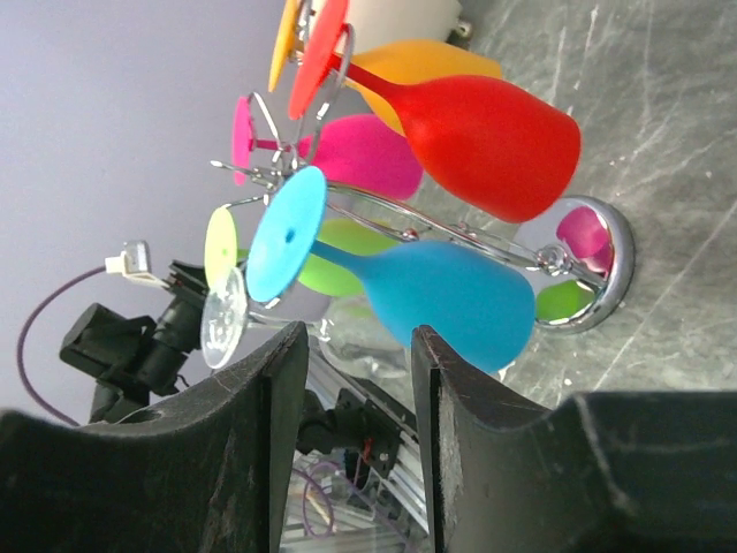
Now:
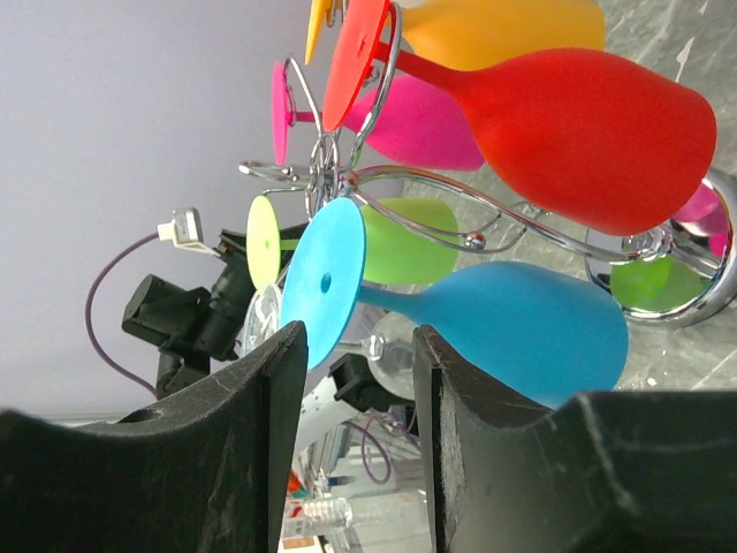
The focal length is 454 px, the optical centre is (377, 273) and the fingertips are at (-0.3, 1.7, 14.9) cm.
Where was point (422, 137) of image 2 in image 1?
[363, 166]
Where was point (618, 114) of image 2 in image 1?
[513, 121]
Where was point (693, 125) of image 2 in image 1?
[565, 133]
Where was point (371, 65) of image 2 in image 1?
[328, 72]
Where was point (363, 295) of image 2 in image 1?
[317, 247]
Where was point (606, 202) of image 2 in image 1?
[508, 188]
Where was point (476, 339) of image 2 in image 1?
[414, 303]
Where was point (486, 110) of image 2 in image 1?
[416, 113]
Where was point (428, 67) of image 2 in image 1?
[372, 80]
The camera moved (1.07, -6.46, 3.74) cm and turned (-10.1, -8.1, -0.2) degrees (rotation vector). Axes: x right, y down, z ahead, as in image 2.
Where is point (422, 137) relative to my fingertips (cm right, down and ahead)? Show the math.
In image 1: (363, 166)
Lens distortion: small
Without the rotation = (363, 166) rotated by (10.1, 8.1, 0.2) degrees = (429, 76)
Disparity in y = 76 - 137 = -61 px
Pixels from centre = 76 - 273 = -197 px
Depth = (focal length × move down - pixels from centre × move ahead) / disparity = (454 × (-6.46) - (-197) × 3.74) / (-61) = (-2932.84 - (-736.78)) / (-61) = -2196.06 / (-61) = 36.0 cm
Right of the camera = (x - centre x) × depth / focal length = (422 - 377) × 36.0 / 454 = 3.6 cm
Down from the camera = (y - centre y) × depth / focal length = (137 - 273) × 36.0 / 454 = -10.8 cm
Offset = (right, down, depth) - fingertips = (3.6, -10.8, 36.0) - (-0.3, 1.7, 14.9) = (3.9, -12.5, 21.1) cm
Between the fingers? no
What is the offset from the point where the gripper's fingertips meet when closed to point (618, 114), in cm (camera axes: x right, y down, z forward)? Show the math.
In image 1: (513, 121)
Lens distortion: small
Without the rotation = (513, 121) rotated by (10.1, 8.1, 0.2) degrees = (602, 14)
Disparity in y = 14 - 114 = -100 px
Pixels from centre = 14 - 273 = -259 px
Depth = (focal length × move down - pixels from centre × move ahead) / disparity = (454 × (-6.46) - (-259) × 3.74) / (-100) = (-2932.84 - (-968.66)) / (-100) = -1964.18 / (-100) = 19.6 cm
Right of the camera ≈ 10.6 cm
Down from the camera ≈ -6.9 cm
Offset = (right, down, depth) - fingertips = (10.6, -6.9, 19.6) - (-0.3, 1.7, 14.9) = (10.9, -8.6, 4.7) cm
Between the fingers? no
